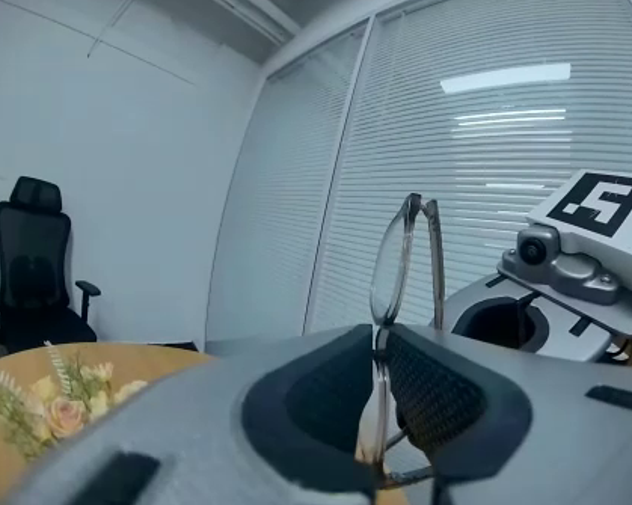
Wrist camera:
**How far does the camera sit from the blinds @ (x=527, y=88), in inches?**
13

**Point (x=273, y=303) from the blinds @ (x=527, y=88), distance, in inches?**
49

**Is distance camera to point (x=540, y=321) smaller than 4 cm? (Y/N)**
N

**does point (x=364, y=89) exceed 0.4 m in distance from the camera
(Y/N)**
Y

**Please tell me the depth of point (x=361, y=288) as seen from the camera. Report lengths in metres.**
0.72

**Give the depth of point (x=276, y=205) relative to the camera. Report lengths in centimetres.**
113

